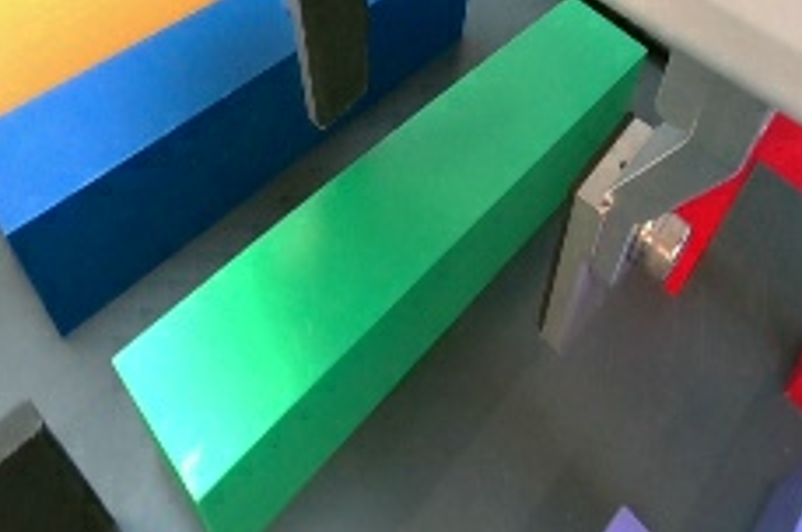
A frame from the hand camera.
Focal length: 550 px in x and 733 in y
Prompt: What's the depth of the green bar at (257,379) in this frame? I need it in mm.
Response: 132

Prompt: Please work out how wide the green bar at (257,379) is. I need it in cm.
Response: 5.5

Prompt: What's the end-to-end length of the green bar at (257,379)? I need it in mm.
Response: 198

